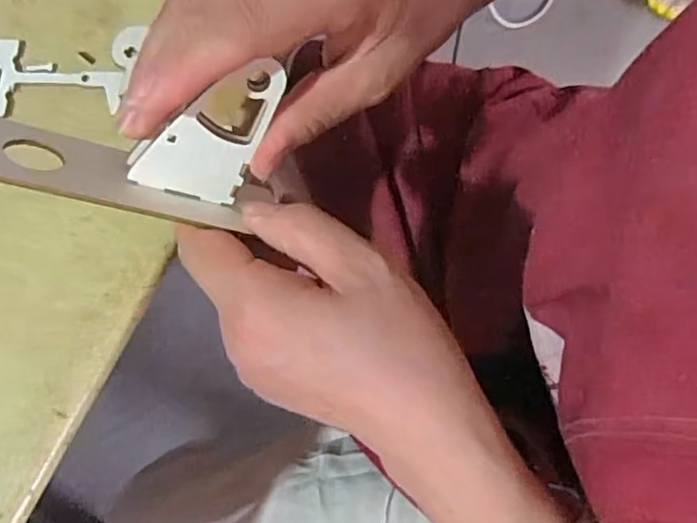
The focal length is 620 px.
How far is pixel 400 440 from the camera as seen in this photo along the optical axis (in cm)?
23.5

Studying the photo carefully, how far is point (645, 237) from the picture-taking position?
0.242 m

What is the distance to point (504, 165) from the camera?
471 mm

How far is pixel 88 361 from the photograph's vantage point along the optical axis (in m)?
0.284

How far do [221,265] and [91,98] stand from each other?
6.37 inches

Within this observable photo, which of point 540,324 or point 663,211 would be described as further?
point 540,324

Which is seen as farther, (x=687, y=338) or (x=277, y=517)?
(x=277, y=517)

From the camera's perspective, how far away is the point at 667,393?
0.220 m

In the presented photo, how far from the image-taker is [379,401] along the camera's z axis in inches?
8.93

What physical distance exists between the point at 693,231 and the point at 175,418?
2.989 ft

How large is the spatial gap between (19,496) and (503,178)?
14.54 inches

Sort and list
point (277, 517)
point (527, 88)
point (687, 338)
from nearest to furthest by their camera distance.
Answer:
1. point (687, 338)
2. point (277, 517)
3. point (527, 88)

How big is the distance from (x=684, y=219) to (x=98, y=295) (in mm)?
250

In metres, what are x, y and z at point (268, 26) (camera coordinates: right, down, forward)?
(-0.028, -0.081, 0.212)

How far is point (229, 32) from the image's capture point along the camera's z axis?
210 mm

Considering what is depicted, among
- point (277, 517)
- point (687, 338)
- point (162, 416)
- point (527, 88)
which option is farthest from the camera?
point (162, 416)

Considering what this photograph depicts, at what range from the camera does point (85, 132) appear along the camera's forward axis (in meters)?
0.328

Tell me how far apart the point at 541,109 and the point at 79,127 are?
0.351 metres

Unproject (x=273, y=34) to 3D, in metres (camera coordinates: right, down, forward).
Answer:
(-0.026, -0.079, 0.214)

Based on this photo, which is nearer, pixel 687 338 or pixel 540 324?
pixel 687 338

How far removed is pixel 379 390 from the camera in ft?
0.741

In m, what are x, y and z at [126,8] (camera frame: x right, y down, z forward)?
(-0.129, -0.147, 0.350)

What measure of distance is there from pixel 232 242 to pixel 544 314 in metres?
0.148
